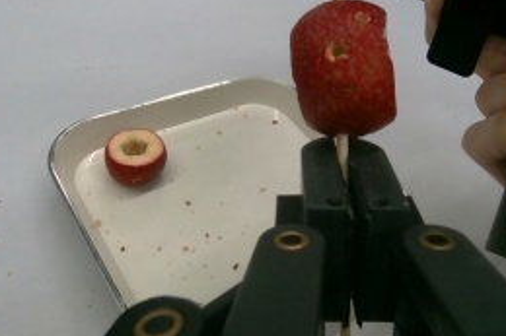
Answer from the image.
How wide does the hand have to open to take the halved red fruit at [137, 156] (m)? 0.028 meters
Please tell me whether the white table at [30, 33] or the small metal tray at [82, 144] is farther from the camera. the white table
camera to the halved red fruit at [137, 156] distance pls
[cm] 20.5 centimeters
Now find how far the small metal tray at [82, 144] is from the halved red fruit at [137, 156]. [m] 0.034 meters
